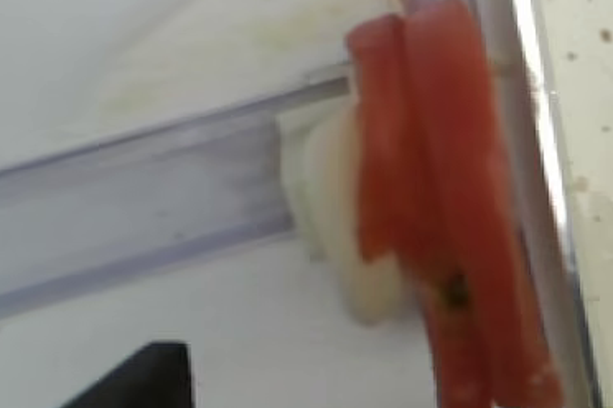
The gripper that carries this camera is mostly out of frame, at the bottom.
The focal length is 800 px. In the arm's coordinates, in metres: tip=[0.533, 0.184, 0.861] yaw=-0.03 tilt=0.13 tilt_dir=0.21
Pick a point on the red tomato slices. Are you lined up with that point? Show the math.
Red tomato slices: pixel (449, 282)
Going straight down, the gripper lands at: (400, 306)
Offset right in the image ≈ 0.009 m
Offset up in the image ≈ 0.004 m
Image right, in the arm's axes = (cos(yaw), sin(yaw)) = (cos(-0.03), sin(-0.03)) = (1.000, -0.030)
Image up, in the arm's axes = (-sin(yaw), cos(yaw)) = (0.030, 1.000)
Move = offset right * image right + offset up * image up = 0.009 * (1.000, -0.030) + 0.004 * (0.030, 1.000) = (0.009, 0.004) m
Goal = tip + move = (0.533, 0.184) + (0.009, 0.004) = (0.542, 0.188) m
Length of the move = sqrt(0.009^2 + 0.004^2) = 0.010 m
Lined up (within 0.02 m)? 0.010 < 0.02, so yes
